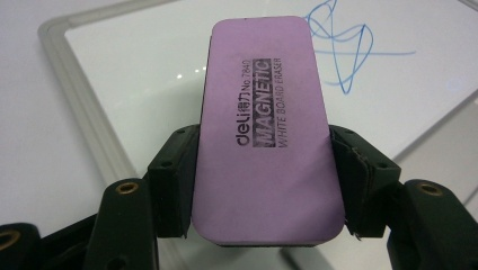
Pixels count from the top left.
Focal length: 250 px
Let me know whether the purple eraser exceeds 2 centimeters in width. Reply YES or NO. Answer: YES
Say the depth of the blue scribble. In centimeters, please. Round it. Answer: Roughly 25 centimeters
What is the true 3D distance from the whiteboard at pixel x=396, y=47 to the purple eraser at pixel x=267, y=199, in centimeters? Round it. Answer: Roughly 25 centimeters
